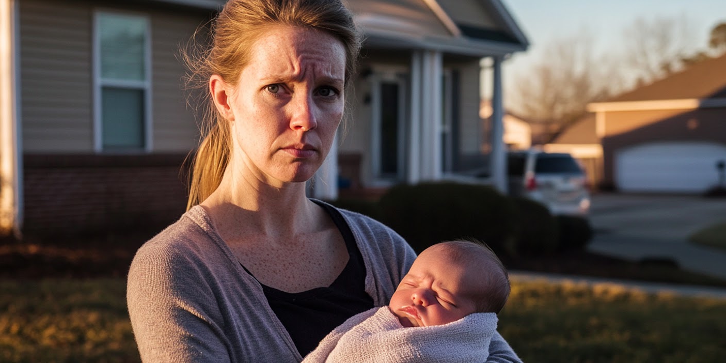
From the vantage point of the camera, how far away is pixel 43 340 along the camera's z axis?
6.26 metres

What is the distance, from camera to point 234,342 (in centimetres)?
192

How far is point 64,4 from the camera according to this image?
34.9 feet

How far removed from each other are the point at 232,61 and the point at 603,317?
6.46 metres

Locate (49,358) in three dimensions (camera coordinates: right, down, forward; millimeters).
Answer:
(-2252, 1274, 5794)

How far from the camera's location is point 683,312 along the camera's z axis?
8.18 metres

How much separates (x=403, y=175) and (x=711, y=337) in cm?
861

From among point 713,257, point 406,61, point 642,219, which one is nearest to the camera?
point 713,257

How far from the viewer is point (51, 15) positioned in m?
10.6

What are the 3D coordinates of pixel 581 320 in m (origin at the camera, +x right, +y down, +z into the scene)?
(2.07, 1.32, 7.51)

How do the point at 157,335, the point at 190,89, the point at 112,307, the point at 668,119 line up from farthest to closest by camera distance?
1. the point at 668,119
2. the point at 112,307
3. the point at 190,89
4. the point at 157,335

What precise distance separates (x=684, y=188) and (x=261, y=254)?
103 feet

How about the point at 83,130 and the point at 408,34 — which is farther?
the point at 408,34

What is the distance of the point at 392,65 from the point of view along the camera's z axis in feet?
49.7

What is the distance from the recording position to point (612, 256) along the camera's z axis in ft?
41.6

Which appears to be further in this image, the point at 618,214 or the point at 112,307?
the point at 618,214

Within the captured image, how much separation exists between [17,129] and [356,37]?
29.3 ft

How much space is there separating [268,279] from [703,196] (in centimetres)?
2961

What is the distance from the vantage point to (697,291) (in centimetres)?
945

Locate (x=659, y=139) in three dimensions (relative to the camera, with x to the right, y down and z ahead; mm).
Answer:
(11843, -1673, 31714)

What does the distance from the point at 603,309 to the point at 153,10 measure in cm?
745

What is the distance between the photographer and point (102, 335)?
21.2ft

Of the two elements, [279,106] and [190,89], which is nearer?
[279,106]
